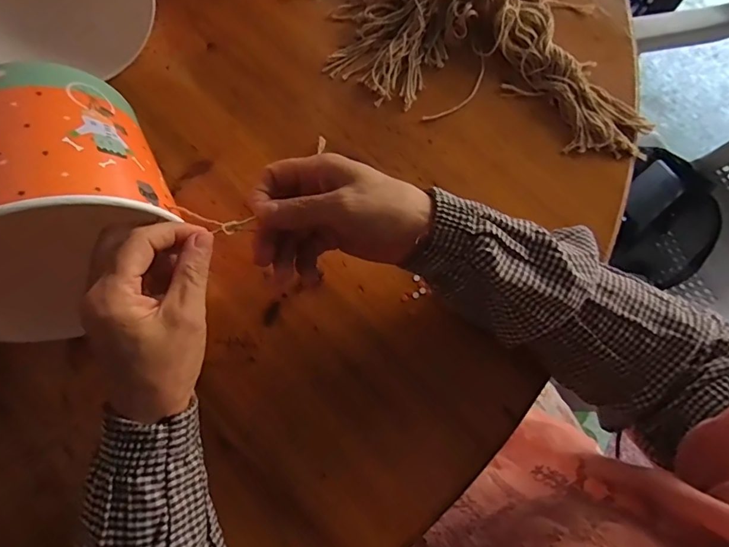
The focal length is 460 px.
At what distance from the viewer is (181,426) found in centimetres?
25.2

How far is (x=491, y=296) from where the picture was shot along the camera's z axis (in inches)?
12.85

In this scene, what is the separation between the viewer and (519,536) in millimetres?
324

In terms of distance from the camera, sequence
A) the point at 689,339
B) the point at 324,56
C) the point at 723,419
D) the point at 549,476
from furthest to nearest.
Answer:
the point at 324,56 → the point at 549,476 → the point at 689,339 → the point at 723,419

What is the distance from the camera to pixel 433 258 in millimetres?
307

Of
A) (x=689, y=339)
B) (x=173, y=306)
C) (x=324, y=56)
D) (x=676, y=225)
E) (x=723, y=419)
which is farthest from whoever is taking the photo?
(x=676, y=225)

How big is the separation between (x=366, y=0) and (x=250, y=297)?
33.2 centimetres

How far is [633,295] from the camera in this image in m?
0.330

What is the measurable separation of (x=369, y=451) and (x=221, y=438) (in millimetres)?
111

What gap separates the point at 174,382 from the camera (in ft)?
0.814

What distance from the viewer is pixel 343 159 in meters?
0.293

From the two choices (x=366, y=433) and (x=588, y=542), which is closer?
(x=588, y=542)

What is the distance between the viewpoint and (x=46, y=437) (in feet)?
1.110

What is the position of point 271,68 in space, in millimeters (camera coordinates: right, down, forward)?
(-93, -203, 445)

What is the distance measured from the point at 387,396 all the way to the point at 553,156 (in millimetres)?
265

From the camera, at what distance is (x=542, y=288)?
0.996 feet

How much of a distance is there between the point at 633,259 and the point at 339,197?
71.6 centimetres

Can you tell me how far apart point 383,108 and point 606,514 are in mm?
364

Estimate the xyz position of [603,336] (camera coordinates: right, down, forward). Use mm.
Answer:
(160, 42, 326)

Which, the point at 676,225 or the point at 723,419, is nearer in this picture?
the point at 723,419

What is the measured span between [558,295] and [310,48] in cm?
33.3

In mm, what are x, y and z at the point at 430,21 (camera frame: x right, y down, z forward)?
(64, -251, 456)
